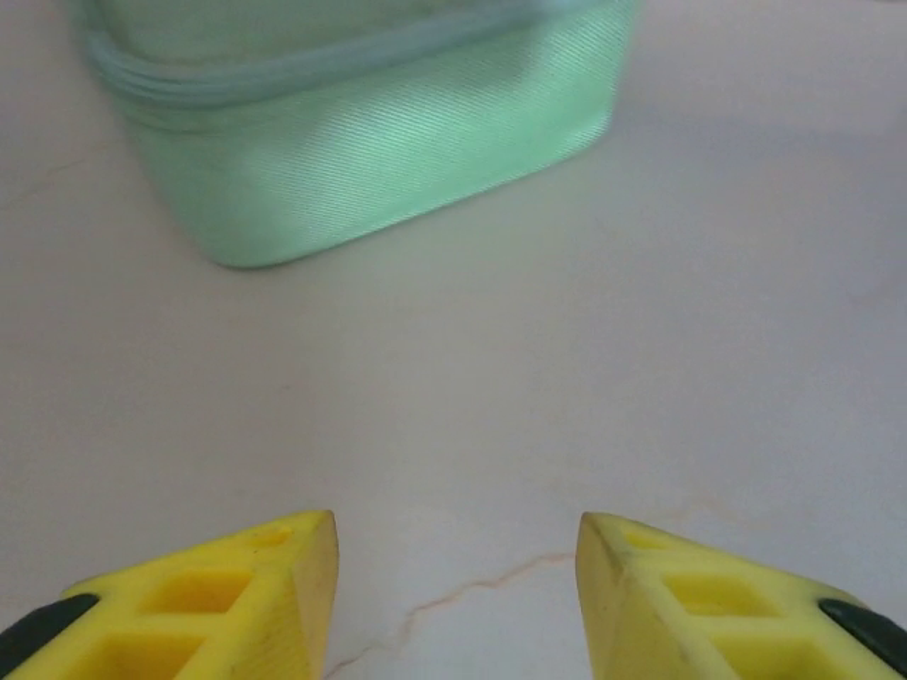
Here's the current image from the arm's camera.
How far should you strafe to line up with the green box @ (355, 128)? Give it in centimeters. It's 3.6 centimeters to the left.
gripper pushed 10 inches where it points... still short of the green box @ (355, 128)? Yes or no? no
